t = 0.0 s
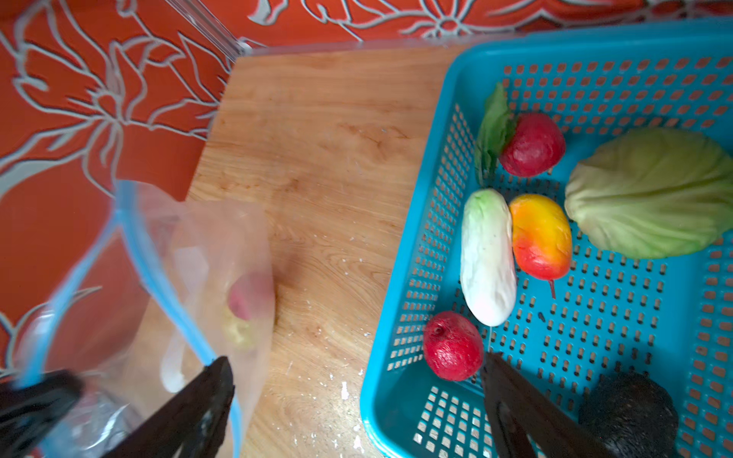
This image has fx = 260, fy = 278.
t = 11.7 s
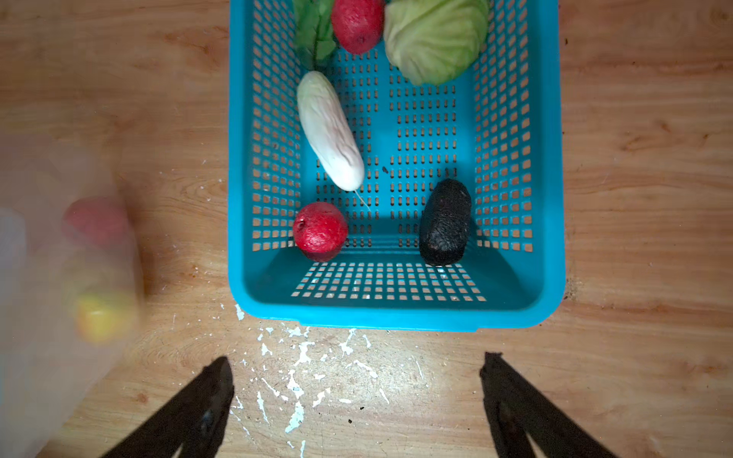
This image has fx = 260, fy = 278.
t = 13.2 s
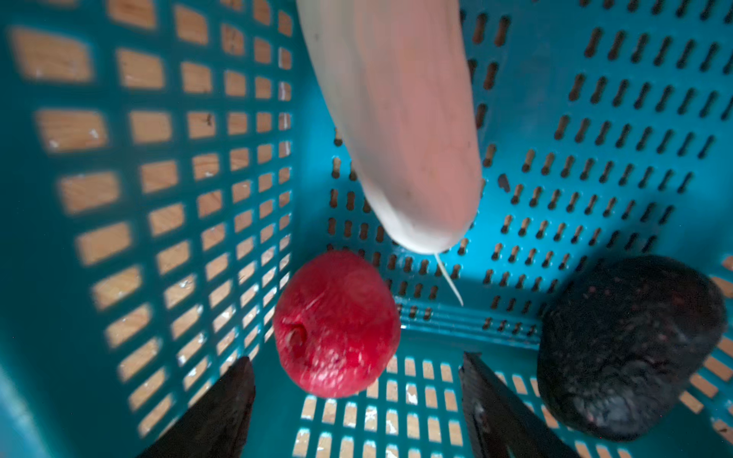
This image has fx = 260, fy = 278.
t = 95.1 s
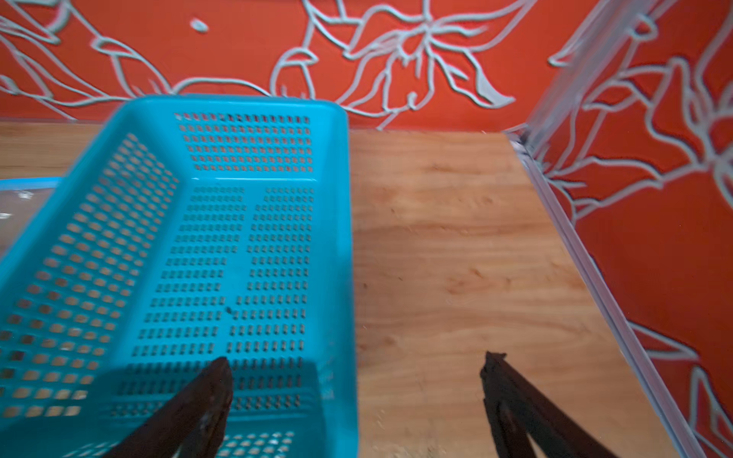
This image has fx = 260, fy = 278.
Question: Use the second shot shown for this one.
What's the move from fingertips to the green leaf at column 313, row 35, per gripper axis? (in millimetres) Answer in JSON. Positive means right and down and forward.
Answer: {"right_mm": -46, "down_mm": -132, "forward_mm": 284}

